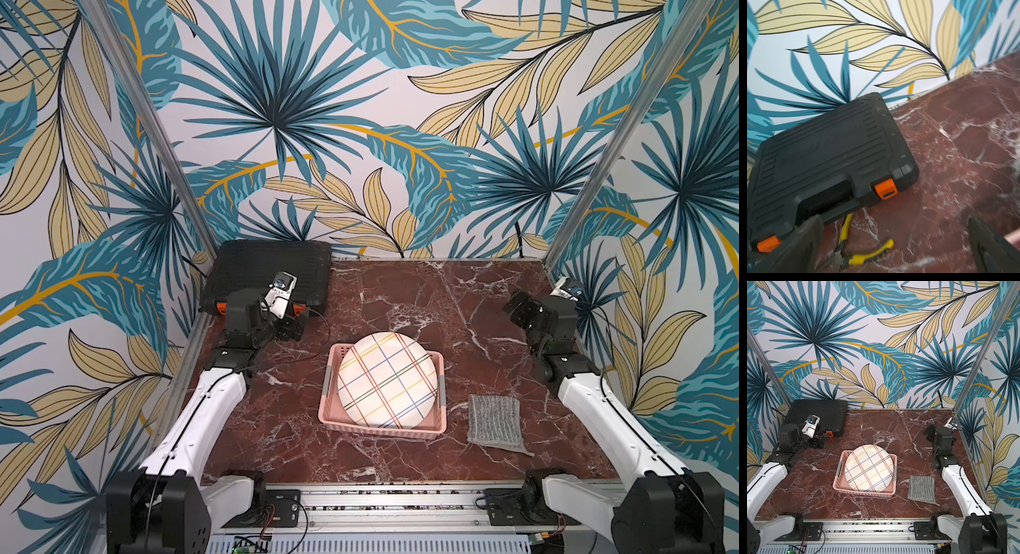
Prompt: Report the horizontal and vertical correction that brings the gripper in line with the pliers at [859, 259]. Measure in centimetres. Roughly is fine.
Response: 6 to the left, 21 down

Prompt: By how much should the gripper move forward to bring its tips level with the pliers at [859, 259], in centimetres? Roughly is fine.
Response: 9

